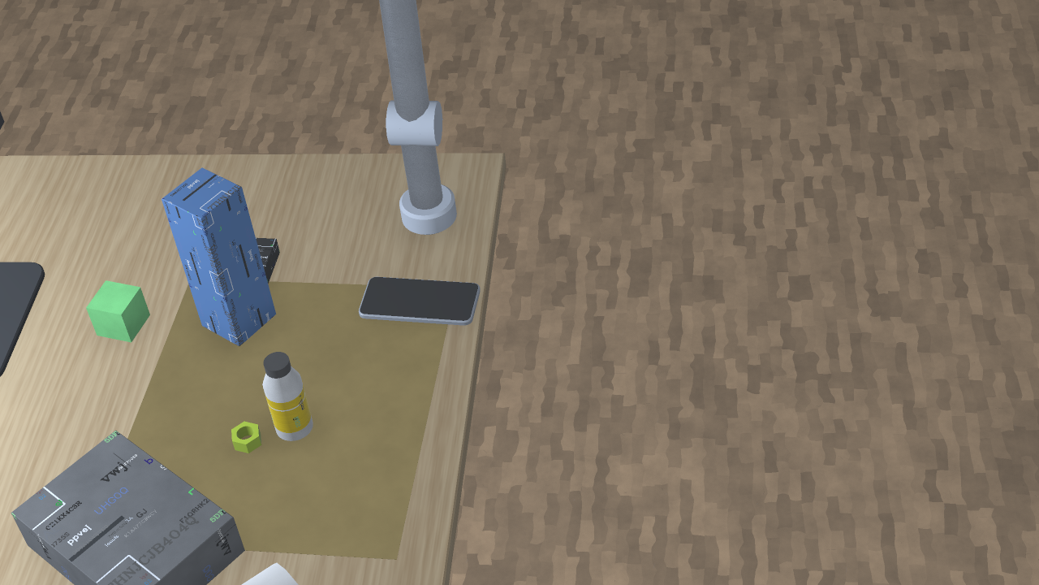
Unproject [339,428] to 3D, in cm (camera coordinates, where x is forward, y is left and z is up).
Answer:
(182.2, 21.6, -16.4)

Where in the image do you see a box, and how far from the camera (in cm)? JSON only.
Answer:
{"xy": [127, 522], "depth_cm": 166.5}

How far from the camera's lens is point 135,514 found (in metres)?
1.67

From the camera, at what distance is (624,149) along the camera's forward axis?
11.323 ft

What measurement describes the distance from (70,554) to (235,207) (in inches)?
17.72

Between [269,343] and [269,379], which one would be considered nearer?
[269,379]

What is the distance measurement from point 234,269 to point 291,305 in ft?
0.44

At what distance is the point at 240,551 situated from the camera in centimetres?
169.7

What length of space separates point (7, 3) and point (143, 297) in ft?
7.97

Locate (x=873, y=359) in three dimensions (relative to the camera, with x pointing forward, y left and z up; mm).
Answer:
(2942, -687, -130)

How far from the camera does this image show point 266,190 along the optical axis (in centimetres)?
214.9

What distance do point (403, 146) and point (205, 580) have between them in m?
0.62

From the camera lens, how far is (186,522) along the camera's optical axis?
5.441 ft

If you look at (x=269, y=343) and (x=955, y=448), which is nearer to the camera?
(x=269, y=343)

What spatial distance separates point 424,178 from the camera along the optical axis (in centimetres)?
200.3

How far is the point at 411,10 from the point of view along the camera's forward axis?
1.84 m

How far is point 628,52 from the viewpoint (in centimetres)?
371.3

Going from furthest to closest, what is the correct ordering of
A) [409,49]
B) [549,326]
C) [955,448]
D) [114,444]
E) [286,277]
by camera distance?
1. [549,326]
2. [955,448]
3. [286,277]
4. [409,49]
5. [114,444]
